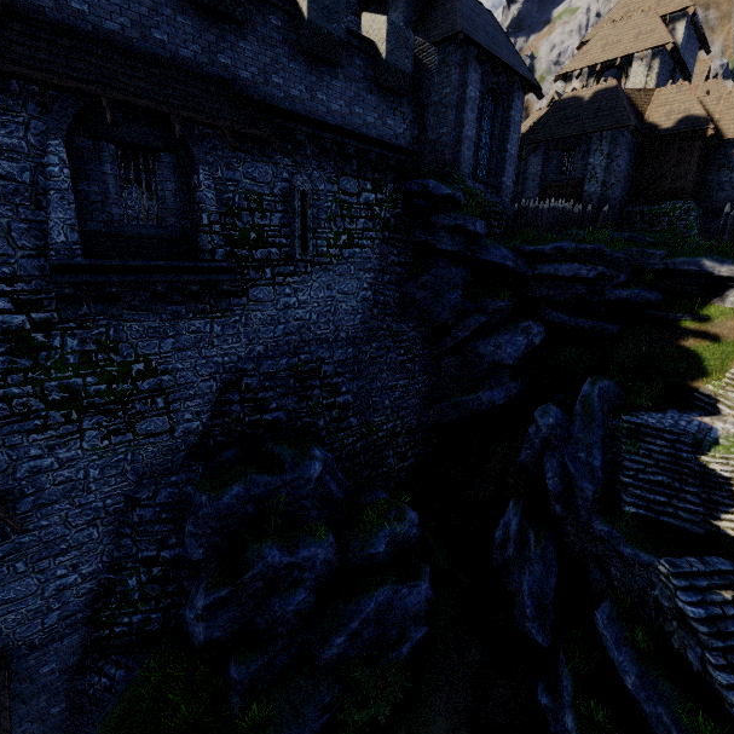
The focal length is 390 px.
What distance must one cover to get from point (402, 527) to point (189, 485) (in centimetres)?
705

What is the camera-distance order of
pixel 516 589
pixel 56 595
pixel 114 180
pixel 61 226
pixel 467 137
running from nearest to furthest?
pixel 61 226
pixel 114 180
pixel 56 595
pixel 516 589
pixel 467 137

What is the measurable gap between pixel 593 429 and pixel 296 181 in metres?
13.7

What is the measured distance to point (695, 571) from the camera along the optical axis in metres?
10.4

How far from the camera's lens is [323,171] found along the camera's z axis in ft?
42.4

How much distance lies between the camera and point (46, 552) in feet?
33.1

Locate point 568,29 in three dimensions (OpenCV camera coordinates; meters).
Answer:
(38.67, -64.54, 72.99)

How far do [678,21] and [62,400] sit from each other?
4057 centimetres

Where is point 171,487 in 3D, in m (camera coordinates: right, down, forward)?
(-5.68, 3.51, 11.36)

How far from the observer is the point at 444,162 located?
16.9 m

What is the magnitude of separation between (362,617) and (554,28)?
348 ft

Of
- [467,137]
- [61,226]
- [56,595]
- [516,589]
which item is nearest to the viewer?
[61,226]

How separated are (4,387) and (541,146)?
2910 cm

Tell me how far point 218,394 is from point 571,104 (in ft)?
90.1

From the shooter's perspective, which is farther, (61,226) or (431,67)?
(431,67)

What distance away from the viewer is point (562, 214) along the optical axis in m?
20.8

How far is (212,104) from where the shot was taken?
373 inches

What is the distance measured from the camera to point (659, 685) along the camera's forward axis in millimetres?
9590

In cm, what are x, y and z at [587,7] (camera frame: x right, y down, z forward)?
(4203, -6853, 7272)

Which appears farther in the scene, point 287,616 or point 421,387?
point 421,387

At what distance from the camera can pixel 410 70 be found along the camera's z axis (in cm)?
1325

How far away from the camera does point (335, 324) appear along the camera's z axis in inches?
581
